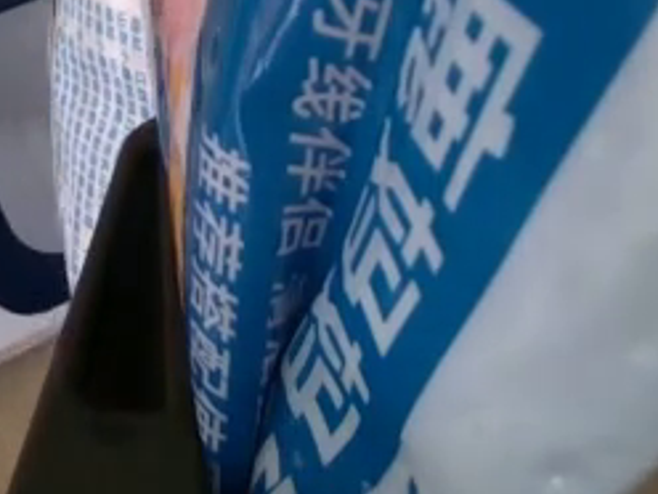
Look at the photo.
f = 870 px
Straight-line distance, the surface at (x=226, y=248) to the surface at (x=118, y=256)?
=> 1.1 inches.
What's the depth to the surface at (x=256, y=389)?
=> 2.9 inches.
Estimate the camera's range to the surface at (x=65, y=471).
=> 2.9 inches.
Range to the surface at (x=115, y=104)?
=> 4.6 inches.
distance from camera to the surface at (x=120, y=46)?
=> 4.5 inches.
